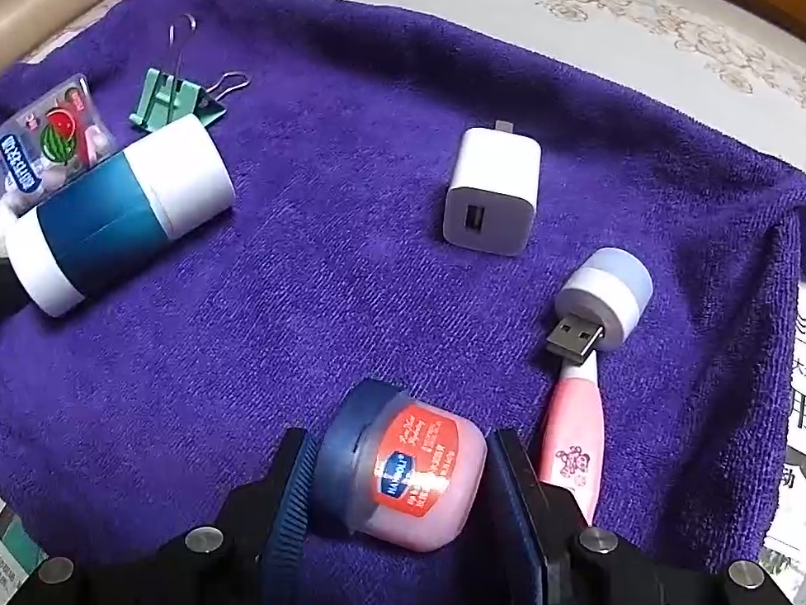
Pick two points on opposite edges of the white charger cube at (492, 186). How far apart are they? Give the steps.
True span ≈ 2.4 cm
Edges: (451, 178), (537, 195)
Span in the image = sqrt((537 - 451)^2 + (195 - 178)^2) = 88 px
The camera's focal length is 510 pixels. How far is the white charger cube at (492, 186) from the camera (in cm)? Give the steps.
Depth = focal length * true span / span in the image = 510 * 2.4 / 88 = 13.9 cm
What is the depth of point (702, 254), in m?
0.147
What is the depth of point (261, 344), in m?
0.140
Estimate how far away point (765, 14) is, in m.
1.182
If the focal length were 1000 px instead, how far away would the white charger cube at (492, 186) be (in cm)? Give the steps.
Depth = focal length * true span / span in the image = 1000 * 2.4 / 88 = 27.3 cm
